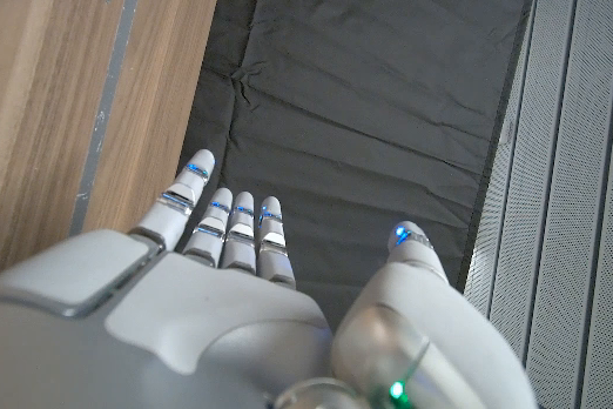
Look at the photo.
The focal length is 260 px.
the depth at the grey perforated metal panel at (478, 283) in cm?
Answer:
Approximately 147.8 centimeters.
